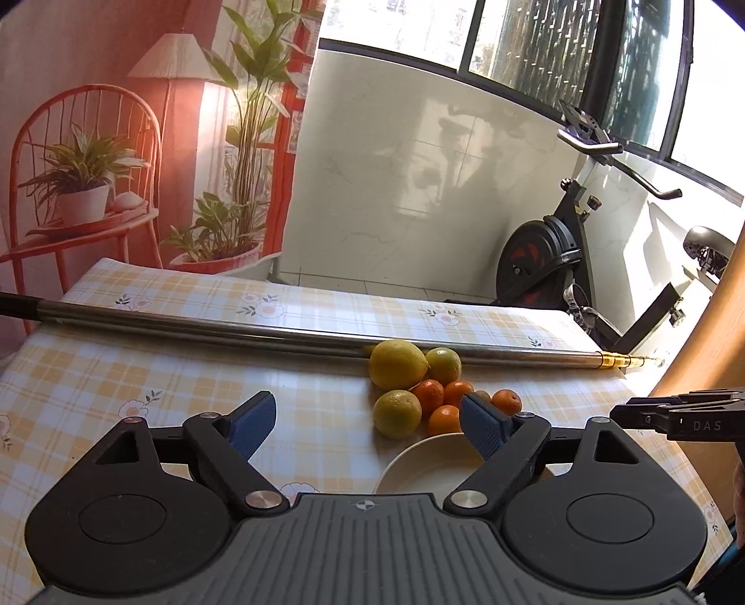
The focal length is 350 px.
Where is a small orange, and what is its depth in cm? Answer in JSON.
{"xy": [430, 393], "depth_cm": 33.4}
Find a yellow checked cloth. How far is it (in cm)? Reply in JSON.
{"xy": [71, 383], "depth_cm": 25.8}
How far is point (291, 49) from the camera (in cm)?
79.8
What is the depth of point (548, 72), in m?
1.257
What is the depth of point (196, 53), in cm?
59.4
